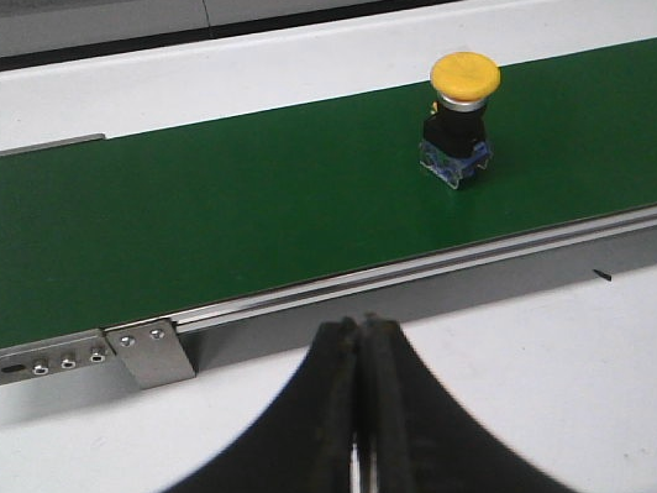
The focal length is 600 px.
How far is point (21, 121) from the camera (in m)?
0.53
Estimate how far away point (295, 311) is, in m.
0.40
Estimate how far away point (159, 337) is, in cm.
33.3
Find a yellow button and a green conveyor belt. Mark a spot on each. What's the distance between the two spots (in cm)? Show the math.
Yellow button: at (462, 75), depth ≈ 32.0 cm
Green conveyor belt: at (114, 231), depth ≈ 36.1 cm
Offset in the image plane ≈ 21.6 cm
Depth offset = 36.1 − 32.0 = 4.1 cm
Straight-line distance = √(offset in the image plane² + depth offset²) = √(21.6² + 4.1²) = 22.0 cm
